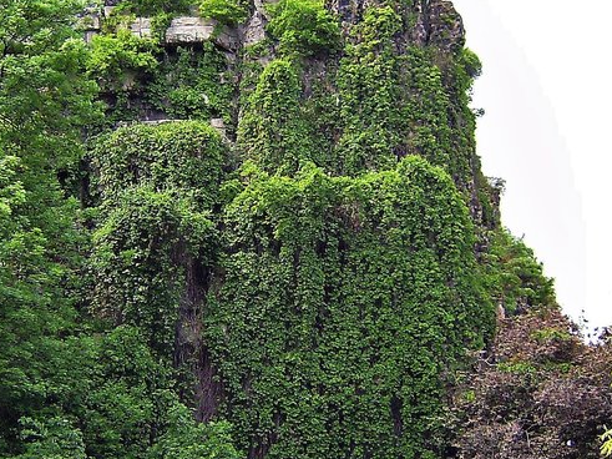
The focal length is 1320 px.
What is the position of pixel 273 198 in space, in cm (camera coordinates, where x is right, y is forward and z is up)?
(-76, 3082, 72)

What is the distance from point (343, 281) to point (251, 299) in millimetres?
2225

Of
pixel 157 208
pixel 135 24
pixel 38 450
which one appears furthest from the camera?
pixel 135 24

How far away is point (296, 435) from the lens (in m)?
29.9

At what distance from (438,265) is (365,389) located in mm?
3519

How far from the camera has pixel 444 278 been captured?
31549 mm

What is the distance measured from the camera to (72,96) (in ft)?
89.7

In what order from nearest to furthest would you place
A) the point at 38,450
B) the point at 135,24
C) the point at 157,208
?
the point at 38,450, the point at 157,208, the point at 135,24

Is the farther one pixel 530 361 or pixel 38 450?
pixel 530 361

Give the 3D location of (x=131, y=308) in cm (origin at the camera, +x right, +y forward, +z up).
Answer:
(-387, 2918, -175)

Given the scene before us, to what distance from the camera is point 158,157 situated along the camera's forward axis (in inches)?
1242

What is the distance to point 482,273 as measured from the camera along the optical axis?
110 feet

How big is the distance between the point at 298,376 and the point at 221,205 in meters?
4.54

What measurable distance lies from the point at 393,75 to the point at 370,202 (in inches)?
177

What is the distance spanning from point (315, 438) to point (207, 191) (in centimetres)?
638

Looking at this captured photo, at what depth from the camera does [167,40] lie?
35.1 m

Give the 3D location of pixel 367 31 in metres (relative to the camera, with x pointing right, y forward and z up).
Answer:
(1.62, 35.08, 5.27)

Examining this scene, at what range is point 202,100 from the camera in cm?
3448

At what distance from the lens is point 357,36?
3533 centimetres

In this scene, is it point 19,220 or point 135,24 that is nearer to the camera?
point 19,220

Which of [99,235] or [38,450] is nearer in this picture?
[38,450]

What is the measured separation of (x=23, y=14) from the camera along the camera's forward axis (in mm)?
26576

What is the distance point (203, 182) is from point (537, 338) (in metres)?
8.68
